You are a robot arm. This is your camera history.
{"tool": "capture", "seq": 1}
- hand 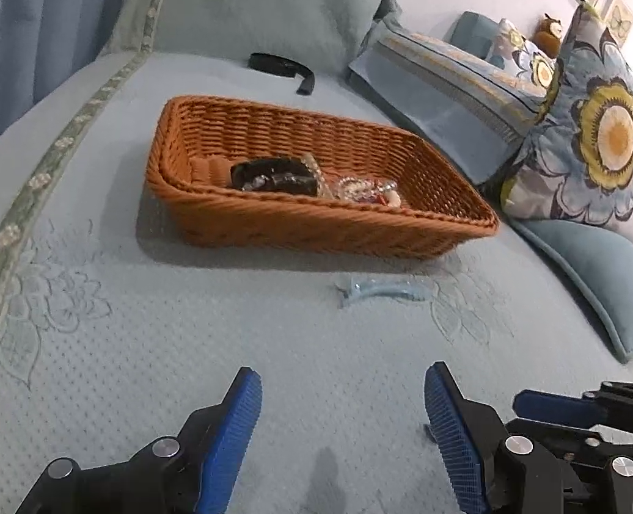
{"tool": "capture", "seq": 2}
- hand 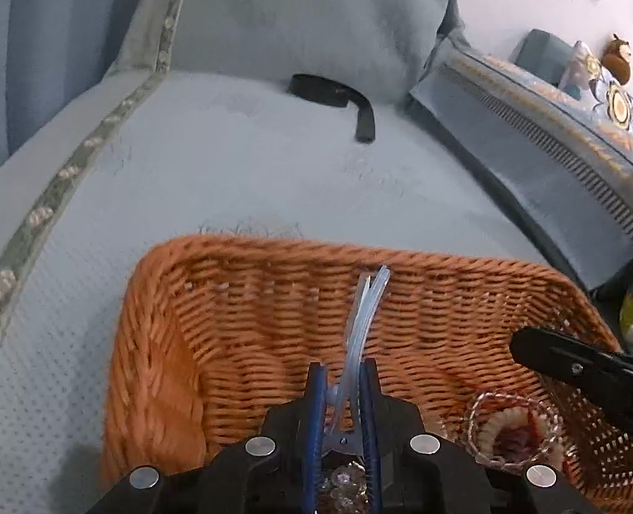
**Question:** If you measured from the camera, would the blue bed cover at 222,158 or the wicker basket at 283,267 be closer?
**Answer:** the wicker basket

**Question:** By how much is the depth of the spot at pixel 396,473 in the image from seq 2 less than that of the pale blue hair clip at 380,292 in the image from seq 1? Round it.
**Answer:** 21 cm

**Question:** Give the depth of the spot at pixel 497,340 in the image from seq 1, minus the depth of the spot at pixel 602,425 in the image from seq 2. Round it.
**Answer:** 11 cm

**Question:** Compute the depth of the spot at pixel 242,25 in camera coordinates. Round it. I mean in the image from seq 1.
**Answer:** 94 cm

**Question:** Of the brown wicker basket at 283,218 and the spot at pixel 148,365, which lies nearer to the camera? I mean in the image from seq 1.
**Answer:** the spot at pixel 148,365

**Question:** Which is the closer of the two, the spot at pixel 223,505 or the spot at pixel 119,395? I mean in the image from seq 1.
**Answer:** the spot at pixel 223,505

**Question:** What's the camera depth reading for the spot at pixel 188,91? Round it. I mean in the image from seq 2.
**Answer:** 63 cm

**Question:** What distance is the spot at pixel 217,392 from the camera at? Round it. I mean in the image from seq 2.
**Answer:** 17 cm

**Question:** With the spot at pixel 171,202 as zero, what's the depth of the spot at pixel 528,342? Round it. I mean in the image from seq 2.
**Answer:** -16 cm

